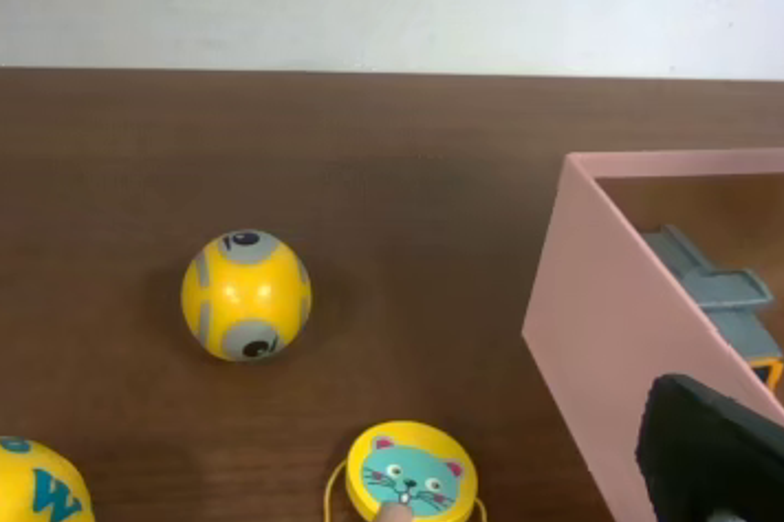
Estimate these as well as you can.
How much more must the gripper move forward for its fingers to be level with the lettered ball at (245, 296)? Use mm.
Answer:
Roughly 178 mm ahead of the tips.
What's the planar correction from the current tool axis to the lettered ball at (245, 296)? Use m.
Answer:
It's 0.026 m to the left and 0.112 m down in the gripper's frame.
